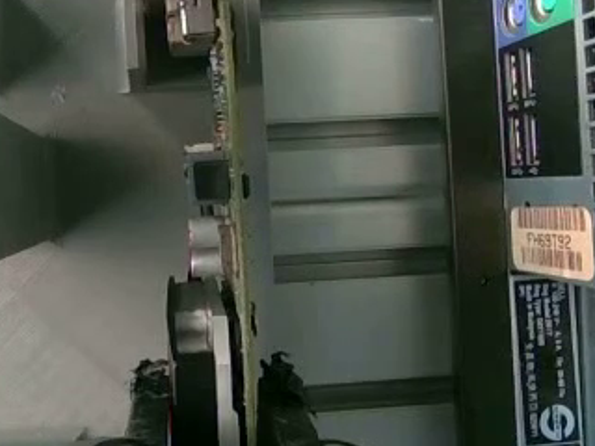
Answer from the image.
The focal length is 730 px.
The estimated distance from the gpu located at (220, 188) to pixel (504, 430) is 13 cm.
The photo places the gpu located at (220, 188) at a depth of 14 cm.
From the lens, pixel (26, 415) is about 21 cm away.
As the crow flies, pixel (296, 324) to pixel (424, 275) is 4 cm.
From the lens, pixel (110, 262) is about 21 cm away.
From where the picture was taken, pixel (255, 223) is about 22 cm away.
